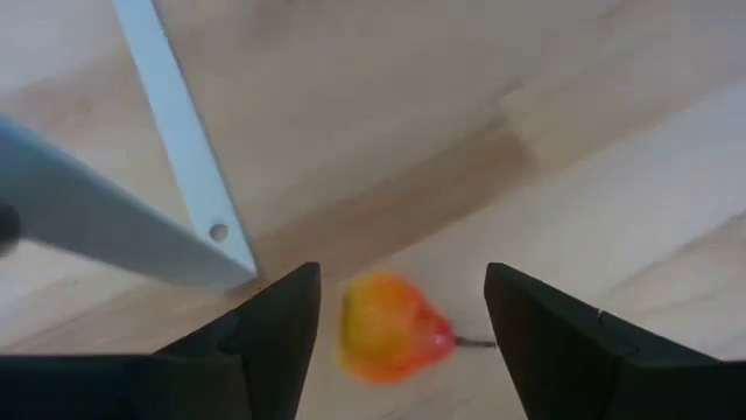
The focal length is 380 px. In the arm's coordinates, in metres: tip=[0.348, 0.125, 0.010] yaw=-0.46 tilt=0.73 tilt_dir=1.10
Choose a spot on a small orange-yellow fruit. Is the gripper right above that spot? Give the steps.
Small orange-yellow fruit: pixel (388, 331)
Going straight down, the gripper lands at: (409, 282)
Offset right in the picture ≈ -0.007 m
Offset up in the picture ≈ -0.016 m
Picture right, in the arm's axes = (cos(yaw), sin(yaw)) = (cos(-0.46), sin(-0.46)) = (0.896, -0.444)
Picture up, in the arm's axes = (-sin(yaw), cos(yaw)) = (0.444, 0.896)
Move = offset right × picture right + offset up × picture up = -0.007 × (0.896, -0.444) + (-0.016) × (0.444, 0.896) = (-0.013, -0.011) m
Target = tip + move = (0.348, 0.125) + (-0.013, -0.011) = (0.335, 0.114) m
Length of the move = √((-0.013)² + (-0.011)²) = 0.017 m
Lined up (within 0.02 m)? 0.017 < 0.02, so yes
